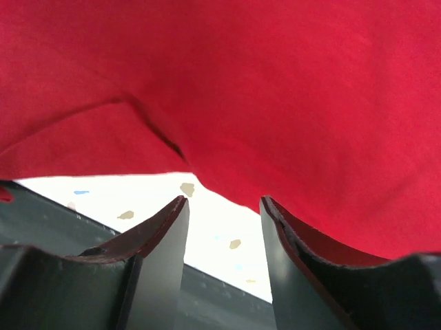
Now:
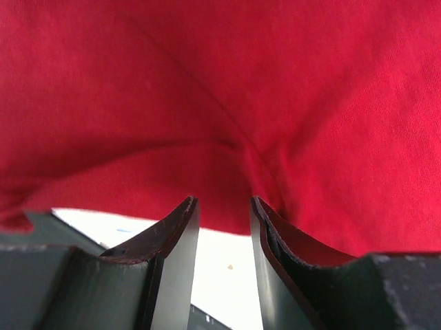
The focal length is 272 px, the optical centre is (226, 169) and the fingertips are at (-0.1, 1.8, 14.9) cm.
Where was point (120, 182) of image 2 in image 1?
[54, 147]
